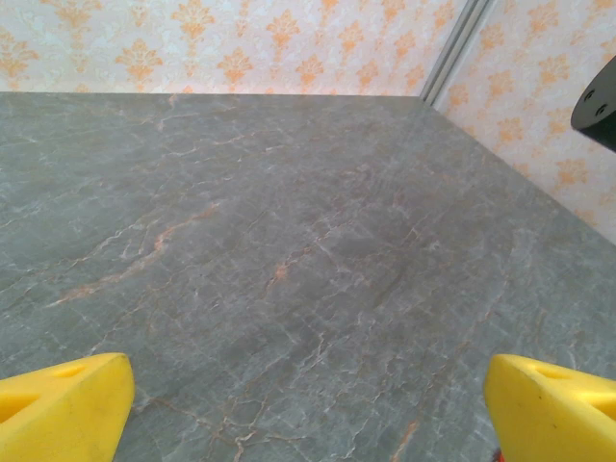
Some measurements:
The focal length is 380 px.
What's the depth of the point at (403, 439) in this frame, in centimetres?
27.7

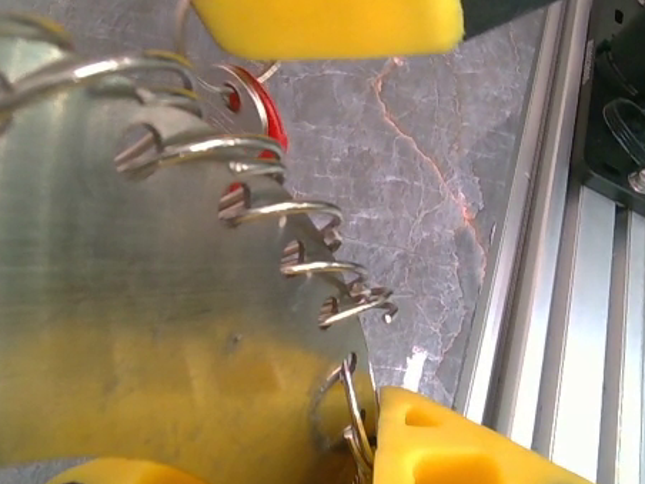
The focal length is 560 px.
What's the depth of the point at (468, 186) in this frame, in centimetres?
27.5

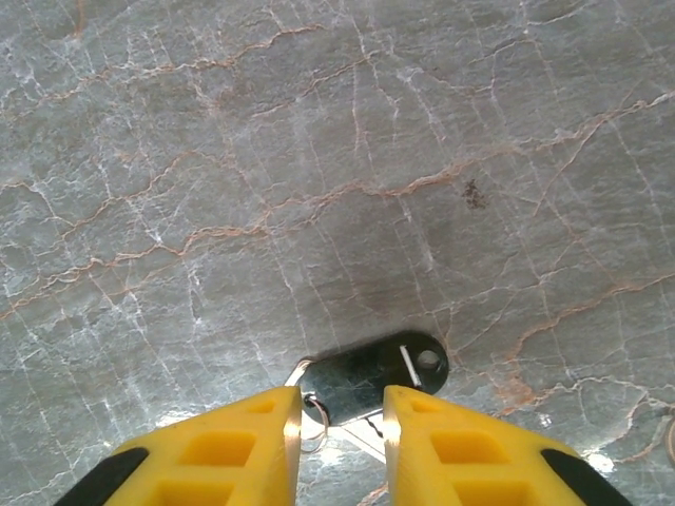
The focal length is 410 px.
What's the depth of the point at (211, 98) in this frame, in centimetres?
13.1

